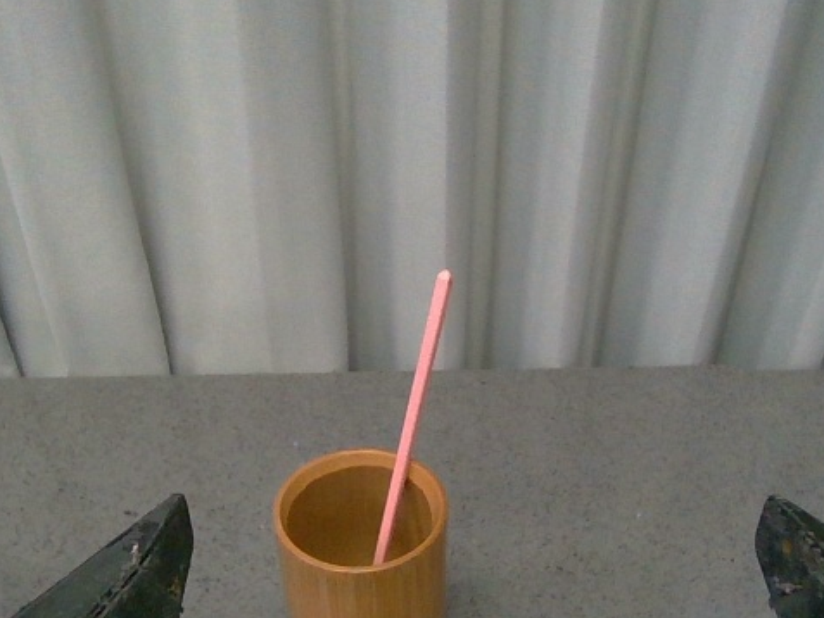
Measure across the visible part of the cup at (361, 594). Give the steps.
True size ~ 7.3 cm
Opposite edges: (285, 594), (444, 594)
Size in pixels = 444 - 285 = 159 px
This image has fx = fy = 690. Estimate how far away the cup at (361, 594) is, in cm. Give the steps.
Depth = focal length * true size / size in pixels = 690 * 7.3 / 159 = 31.7 cm
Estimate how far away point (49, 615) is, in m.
0.07
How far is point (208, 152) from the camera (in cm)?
55.3
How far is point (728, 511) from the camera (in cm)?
49.1
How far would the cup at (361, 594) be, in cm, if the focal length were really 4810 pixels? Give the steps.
Depth = focal length * true size / size in pixels = 4810 * 7.3 / 159 = 220.8 cm
